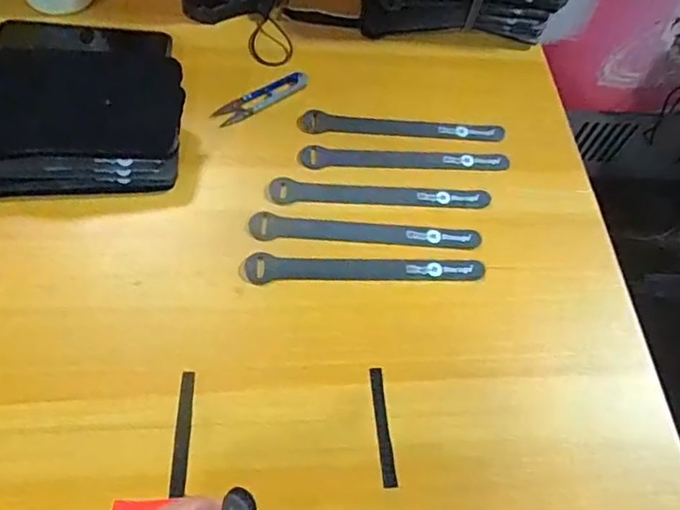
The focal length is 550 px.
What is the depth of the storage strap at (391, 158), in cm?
51.3
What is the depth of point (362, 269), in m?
0.448
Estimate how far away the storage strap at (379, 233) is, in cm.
46.8
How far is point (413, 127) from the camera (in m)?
0.529
